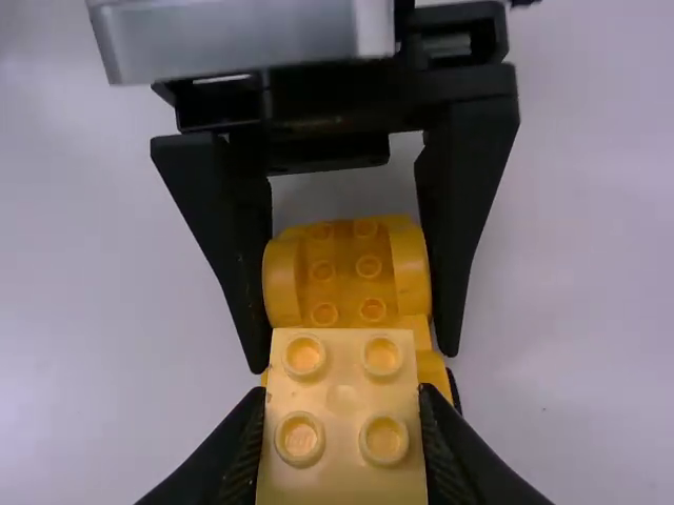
Relative to the camera, is point (230, 211) nearer than point (467, 446)? Yes or no?
Answer:
No.
Distance between point (106, 330) and point (230, 211) please
In cm, please.
Answer:
9.1cm or so.
What's the z-distance of point (71, 167) from the camera? In cm, please.
Answer:
21.4cm from the camera.
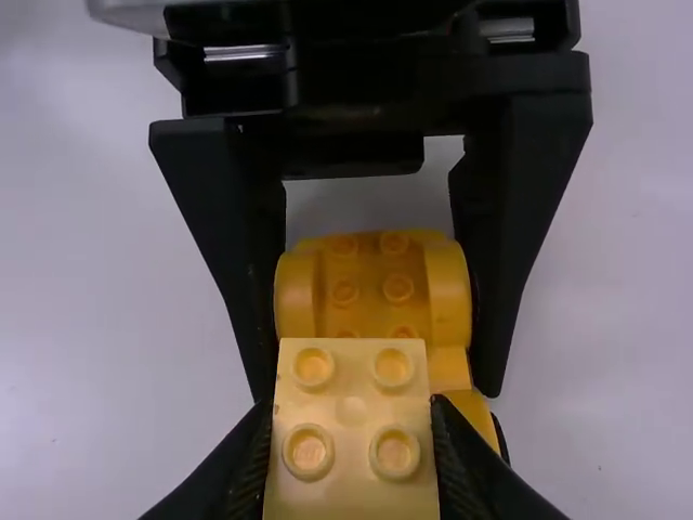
Relative to the camera, is point (44, 143) nearer than point (441, 160)? Yes or no?
Answer:
No.
Distance between point (44, 143) and point (441, 160) please
In cm, please.
Answer:
19.5cm or so.
What's the z-distance of point (129, 366) from the camera? In cm, please.
Answer:
14.6cm from the camera.
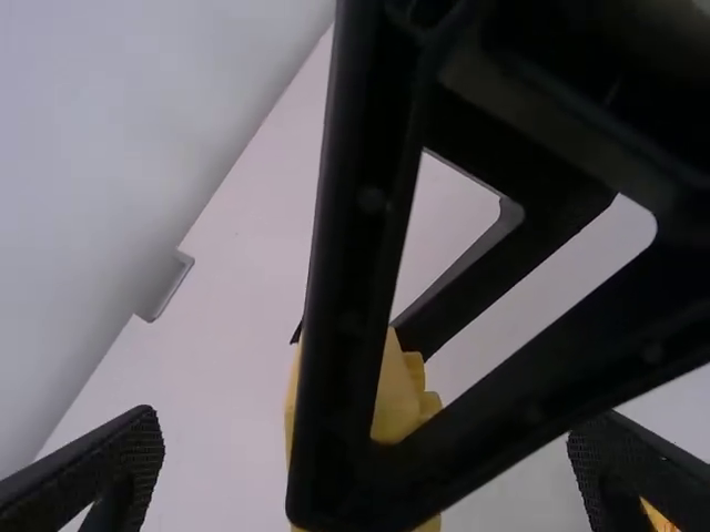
Relative to the camera, is point (580, 247) nearer than point (68, 278)? Yes or no?
Answer:
Yes.
Distance between point (193, 173) and point (68, 278) please
In cm, please.
Answer:
14.1cm or so.
What's the z-distance of point (193, 173) from the camera? In cm, please.
Answer:
41.3cm from the camera.
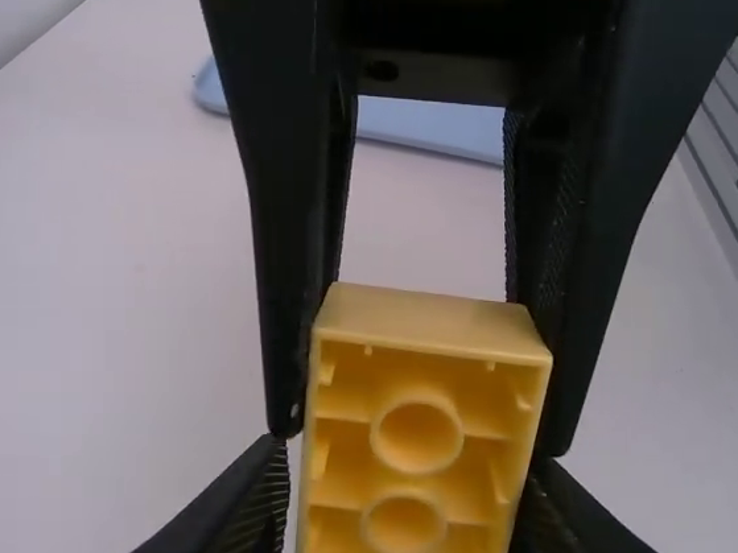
Relative to the camera, is point (57, 195) nearer than point (205, 500)? Yes or no?
Answer:
No.
Distance between point (262, 234) and point (471, 478) please
In cm, please.
Answer:
4.7cm or so.
What's the z-distance of point (596, 316) from the camera? In cm, please.
Answer:
6.8cm from the camera.
